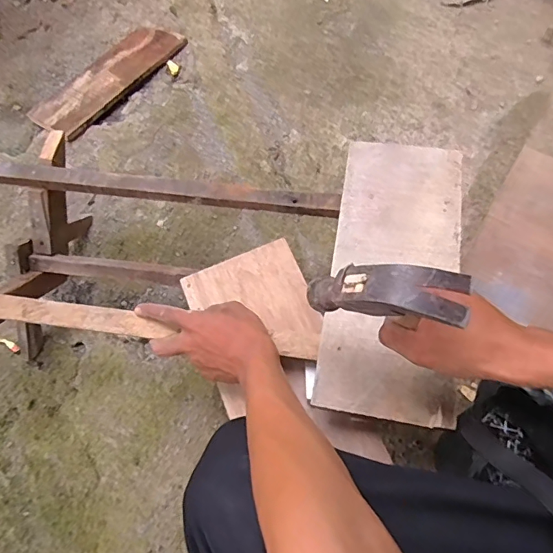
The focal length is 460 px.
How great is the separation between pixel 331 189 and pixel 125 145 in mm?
410

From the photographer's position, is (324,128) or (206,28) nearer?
(324,128)

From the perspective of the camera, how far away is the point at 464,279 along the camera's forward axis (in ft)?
1.035

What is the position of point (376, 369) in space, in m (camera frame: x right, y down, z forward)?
(0.104, 0.097, 0.476)

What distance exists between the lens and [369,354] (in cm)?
48.2

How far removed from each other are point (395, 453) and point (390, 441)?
1.6 cm

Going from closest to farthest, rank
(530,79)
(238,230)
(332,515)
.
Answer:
(332,515) < (238,230) < (530,79)

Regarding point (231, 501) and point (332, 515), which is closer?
point (332, 515)

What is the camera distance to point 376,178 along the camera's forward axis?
578mm

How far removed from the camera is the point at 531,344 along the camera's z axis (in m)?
0.336

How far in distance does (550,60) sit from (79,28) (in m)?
1.024

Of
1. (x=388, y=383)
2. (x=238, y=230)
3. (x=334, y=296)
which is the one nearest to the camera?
(x=334, y=296)

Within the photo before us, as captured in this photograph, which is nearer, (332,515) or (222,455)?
(332,515)

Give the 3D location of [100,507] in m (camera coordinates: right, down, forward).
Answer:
(-0.242, 0.318, 0.628)

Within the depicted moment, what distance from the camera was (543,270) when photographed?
2.313 ft

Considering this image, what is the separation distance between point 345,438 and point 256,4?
949 millimetres

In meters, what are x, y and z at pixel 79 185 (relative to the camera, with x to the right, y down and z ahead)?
(-0.267, -0.124, 0.618)

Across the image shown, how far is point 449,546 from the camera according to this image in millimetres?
351

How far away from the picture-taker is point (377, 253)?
535mm

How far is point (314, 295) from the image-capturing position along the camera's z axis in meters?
0.385

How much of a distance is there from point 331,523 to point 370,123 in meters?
0.765

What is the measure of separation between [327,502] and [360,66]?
0.879 metres

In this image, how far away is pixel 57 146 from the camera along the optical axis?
25.89 inches
